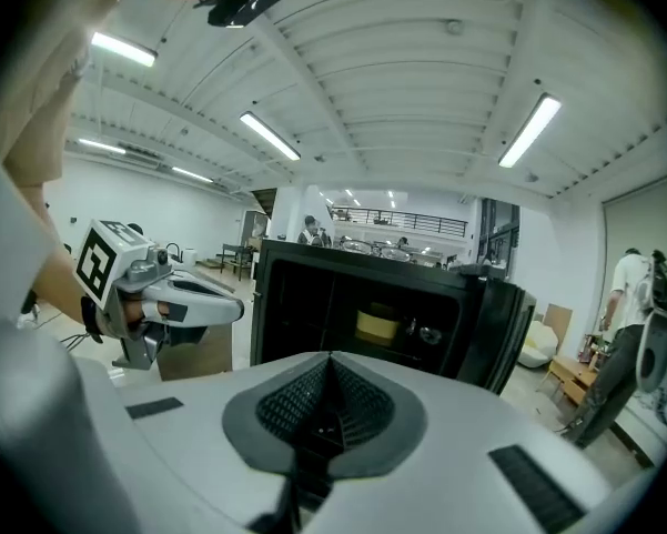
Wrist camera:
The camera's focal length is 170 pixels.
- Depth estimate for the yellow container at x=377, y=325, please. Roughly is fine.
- 0.4 meters
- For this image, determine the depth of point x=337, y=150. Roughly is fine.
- 2.4 meters
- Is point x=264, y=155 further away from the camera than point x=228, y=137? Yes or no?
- Yes
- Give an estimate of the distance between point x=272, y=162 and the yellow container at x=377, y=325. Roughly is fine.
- 3.8 meters
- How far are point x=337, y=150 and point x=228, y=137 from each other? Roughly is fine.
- 1.9 meters
